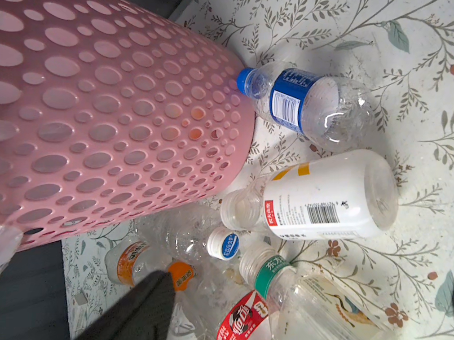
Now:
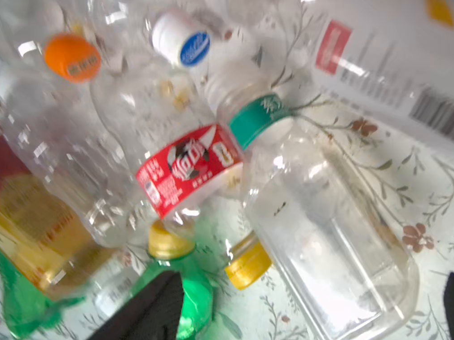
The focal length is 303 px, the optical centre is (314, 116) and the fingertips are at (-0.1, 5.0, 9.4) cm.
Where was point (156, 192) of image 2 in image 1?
out of view
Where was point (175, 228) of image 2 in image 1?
out of view
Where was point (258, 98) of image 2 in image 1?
[266, 261]
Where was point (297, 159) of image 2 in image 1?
[288, 291]
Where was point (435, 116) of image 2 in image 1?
[318, 216]
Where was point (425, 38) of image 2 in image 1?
[299, 184]
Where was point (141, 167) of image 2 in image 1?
[217, 333]
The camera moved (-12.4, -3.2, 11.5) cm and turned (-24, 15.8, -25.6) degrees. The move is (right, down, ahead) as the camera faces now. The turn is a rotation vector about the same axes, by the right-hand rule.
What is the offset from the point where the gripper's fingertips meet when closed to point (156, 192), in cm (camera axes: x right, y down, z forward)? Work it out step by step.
In image 1: out of view, so can't triangulate
Depth by eye ≈ 17.9 cm
Right of the camera ≈ -9.3 cm
Down from the camera ≈ 4.2 cm
Offset = (right, down, depth) - fingertips = (-9.3, 4.2, 17.9) - (-0.1, 5.0, 9.4) = (-9.2, -0.8, 8.5) cm
Between the fingers? no
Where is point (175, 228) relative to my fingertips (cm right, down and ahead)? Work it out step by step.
In image 1: out of view, so can't triangulate
Depth by eye ≈ 18.3 cm
Right of the camera ≈ -8.4 cm
Down from the camera ≈ 6.4 cm
Offset = (right, down, depth) - fingertips = (-8.4, 6.4, 18.3) - (-0.1, 5.0, 9.4) = (-8.3, 1.4, 8.9) cm
Between the fingers? no
